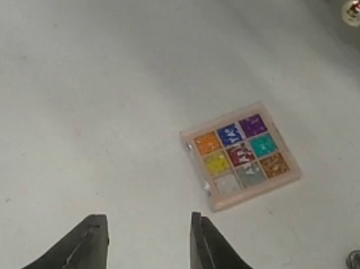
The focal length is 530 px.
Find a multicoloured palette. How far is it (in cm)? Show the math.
Position in the image: (240, 156)
Edges: (198, 174), (282, 138)
Span in pixels = √((282 − 198)² + (174 − 138)²) = 91 px
Real span ≈ 7.1 cm
Depth = focal length × real span ÷ span in pixels = 530 × 7.1 ÷ 91 = 41.4 cm
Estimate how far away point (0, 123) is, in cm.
45.4
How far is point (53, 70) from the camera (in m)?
0.47
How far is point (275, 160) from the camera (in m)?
0.40
